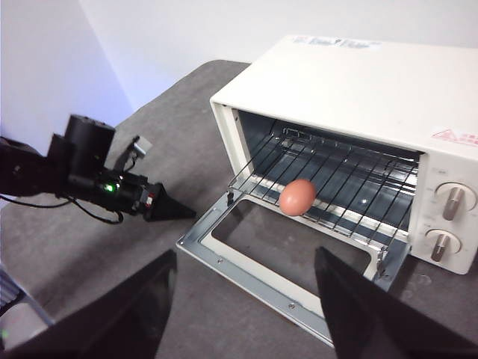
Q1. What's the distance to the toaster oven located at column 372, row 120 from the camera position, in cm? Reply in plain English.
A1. The toaster oven located at column 372, row 120 is at a depth of 36.8 cm.

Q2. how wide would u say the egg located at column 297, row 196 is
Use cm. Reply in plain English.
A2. The estimated width of the egg located at column 297, row 196 is 4.5 cm.

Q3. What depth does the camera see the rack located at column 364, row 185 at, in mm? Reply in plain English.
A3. Relative to the camera, the rack located at column 364, row 185 sits at a depth of 537 mm.

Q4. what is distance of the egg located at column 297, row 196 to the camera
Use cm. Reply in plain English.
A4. The egg located at column 297, row 196 has a depth from the camera of 46.5 cm.

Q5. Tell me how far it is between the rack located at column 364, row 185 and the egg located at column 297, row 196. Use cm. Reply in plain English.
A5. The Euclidean distance from the rack located at column 364, row 185 to the egg located at column 297, row 196 measures 13.8 cm.

